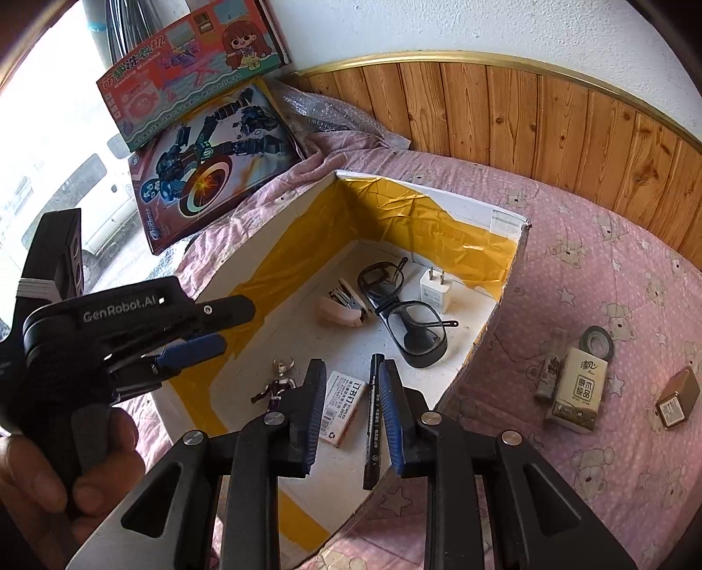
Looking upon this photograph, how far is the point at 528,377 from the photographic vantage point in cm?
21.9

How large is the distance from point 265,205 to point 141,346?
463 mm

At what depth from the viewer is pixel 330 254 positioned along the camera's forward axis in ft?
1.16

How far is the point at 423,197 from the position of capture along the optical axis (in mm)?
243

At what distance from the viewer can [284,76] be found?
0.55m

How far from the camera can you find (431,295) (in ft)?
0.89

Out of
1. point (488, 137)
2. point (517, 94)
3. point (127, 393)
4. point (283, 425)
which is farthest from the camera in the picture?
point (488, 137)

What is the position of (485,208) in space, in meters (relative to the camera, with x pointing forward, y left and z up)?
(0.204, -0.116, 0.077)

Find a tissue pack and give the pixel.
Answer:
[577,390]

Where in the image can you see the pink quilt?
[614, 272]

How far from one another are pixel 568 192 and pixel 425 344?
411 millimetres

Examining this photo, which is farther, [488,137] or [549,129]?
[488,137]

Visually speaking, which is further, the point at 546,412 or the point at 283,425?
the point at 546,412

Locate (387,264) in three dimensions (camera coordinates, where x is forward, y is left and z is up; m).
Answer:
(0.329, -0.045, 0.040)

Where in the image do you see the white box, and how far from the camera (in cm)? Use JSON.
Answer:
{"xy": [505, 219], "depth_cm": 19.6}

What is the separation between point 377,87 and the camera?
455 millimetres

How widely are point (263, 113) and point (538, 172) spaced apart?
0.61m

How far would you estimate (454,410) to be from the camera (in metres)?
0.22

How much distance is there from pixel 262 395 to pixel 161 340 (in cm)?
18.2

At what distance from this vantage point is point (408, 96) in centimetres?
43.5
